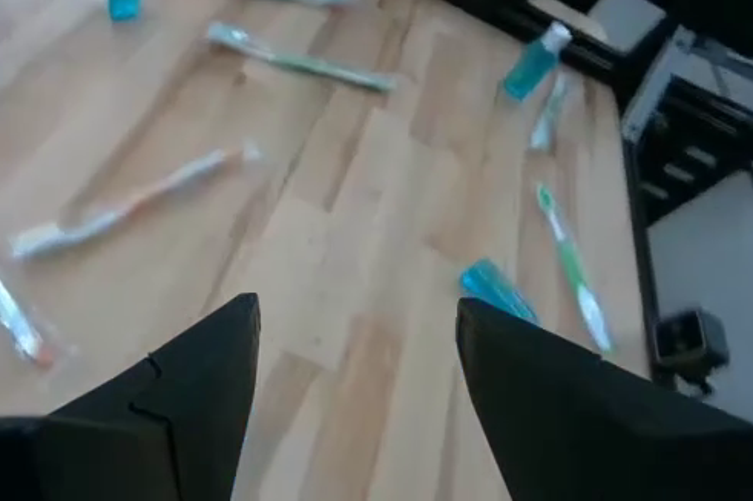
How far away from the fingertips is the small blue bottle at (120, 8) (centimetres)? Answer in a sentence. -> The straight-line distance between the gripper tips and the small blue bottle at (120, 8) is 42.5 cm.
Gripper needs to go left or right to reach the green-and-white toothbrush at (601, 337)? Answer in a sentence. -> Compared with the jaws, the green-and-white toothbrush at (601, 337) is off to the right.
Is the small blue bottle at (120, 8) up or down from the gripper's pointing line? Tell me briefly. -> Move up.
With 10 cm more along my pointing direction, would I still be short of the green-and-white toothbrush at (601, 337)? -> Yes.
